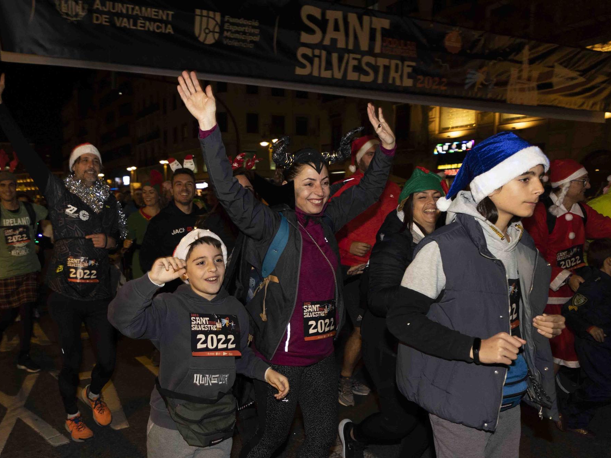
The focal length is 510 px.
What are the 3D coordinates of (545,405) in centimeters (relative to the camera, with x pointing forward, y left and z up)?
(265, -124, -91)

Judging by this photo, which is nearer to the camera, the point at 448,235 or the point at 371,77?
the point at 448,235

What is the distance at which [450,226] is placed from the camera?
2525 mm

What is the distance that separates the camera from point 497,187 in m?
2.45

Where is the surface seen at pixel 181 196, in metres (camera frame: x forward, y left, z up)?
(5.67, 1.38, 0.37)

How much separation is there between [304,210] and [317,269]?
0.40 meters

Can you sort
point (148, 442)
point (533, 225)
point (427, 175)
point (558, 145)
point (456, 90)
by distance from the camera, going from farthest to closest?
point (558, 145)
point (456, 90)
point (533, 225)
point (427, 175)
point (148, 442)

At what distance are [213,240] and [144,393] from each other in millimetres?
3218

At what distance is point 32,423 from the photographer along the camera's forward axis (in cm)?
476

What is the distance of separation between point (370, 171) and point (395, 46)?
266 centimetres

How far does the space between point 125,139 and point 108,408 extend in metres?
78.3

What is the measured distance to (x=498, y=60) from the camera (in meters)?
6.43

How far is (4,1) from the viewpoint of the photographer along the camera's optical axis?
4014 millimetres

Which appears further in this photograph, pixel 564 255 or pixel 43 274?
pixel 43 274

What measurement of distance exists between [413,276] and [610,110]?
6.86m

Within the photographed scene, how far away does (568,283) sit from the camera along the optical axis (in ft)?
16.7

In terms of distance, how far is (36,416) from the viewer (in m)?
4.92

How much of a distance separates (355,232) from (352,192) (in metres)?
1.91

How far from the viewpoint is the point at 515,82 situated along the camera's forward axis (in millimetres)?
6594

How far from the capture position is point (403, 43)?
225 inches

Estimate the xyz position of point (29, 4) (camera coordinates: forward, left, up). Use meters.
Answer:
(4.05, 2.20, 1.79)

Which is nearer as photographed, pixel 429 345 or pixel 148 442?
pixel 429 345

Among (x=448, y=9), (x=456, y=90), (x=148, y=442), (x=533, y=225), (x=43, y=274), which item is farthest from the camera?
(x=448, y=9)
